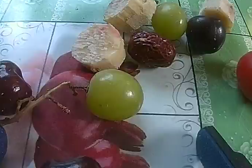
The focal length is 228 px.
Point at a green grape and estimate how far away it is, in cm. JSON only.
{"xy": [115, 94], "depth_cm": 10.8}
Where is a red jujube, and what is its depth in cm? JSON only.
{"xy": [151, 49], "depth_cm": 13.1}
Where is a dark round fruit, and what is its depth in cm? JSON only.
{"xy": [206, 34], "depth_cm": 13.6}
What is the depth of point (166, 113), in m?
0.122
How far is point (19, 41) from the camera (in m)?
0.153
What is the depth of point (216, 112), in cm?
12.2
